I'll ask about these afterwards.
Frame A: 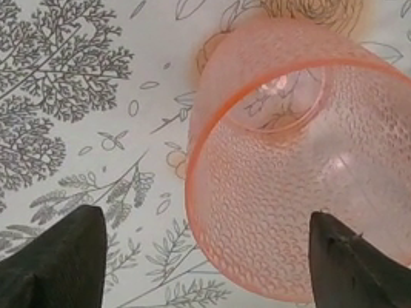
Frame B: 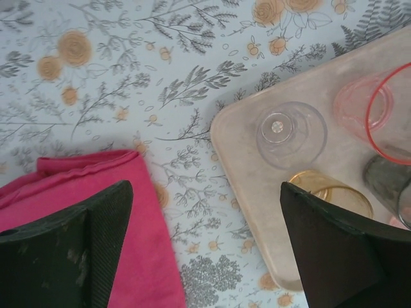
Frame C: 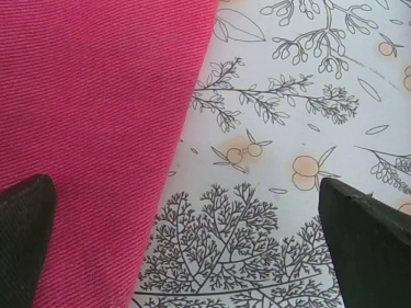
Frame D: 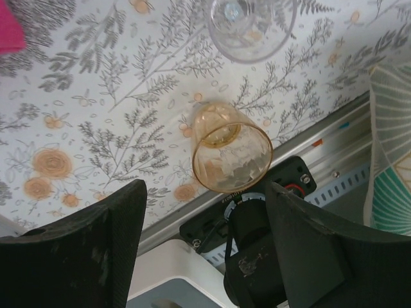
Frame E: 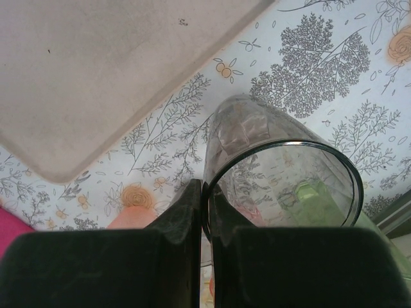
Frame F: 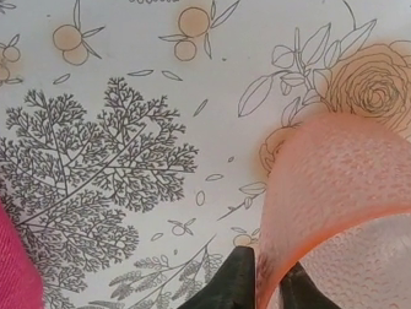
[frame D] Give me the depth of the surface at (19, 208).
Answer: About 30.7 cm
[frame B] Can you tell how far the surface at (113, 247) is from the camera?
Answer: About 12.0 cm
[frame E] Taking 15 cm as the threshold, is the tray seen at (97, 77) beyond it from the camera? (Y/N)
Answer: Y
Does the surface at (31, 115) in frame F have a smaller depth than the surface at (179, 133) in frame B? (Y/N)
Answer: Y
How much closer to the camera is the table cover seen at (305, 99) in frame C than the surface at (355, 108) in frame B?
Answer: 3.2 cm
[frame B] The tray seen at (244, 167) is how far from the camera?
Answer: About 31.0 cm
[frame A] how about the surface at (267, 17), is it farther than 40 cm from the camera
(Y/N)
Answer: N
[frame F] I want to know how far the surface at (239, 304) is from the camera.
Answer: About 9.8 cm
